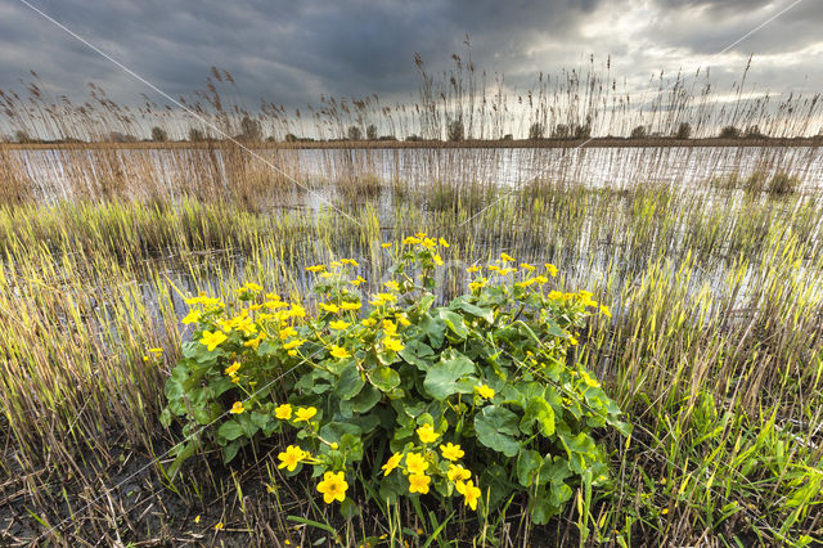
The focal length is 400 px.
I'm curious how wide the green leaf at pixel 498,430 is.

I'd say 0.074m.

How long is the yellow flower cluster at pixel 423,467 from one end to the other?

0.106m, roughly.

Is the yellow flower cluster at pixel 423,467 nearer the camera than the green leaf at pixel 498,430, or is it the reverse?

The yellow flower cluster sits closer.

